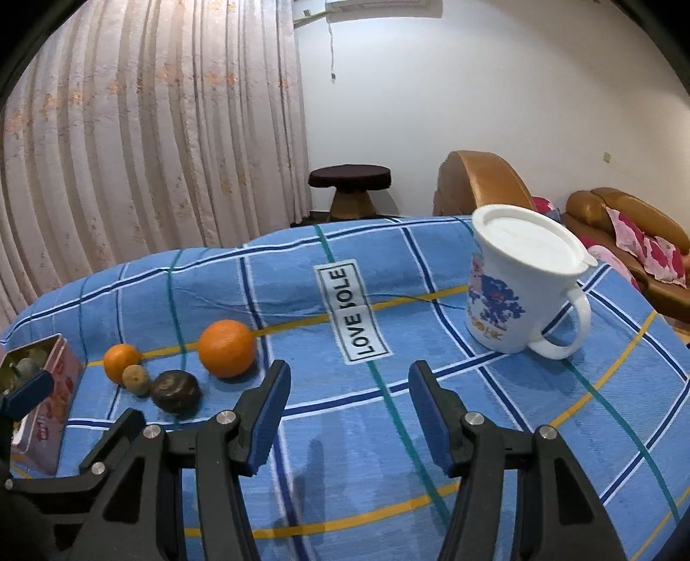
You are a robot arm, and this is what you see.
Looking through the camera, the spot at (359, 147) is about 6.7 ft away.
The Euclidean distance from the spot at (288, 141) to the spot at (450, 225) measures 6.7 ft.
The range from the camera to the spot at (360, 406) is 0.5 ft.
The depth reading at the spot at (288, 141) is 6.0 ft.
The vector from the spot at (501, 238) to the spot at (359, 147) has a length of 7.4 ft.
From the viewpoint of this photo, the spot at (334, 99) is 5.9 ft away.
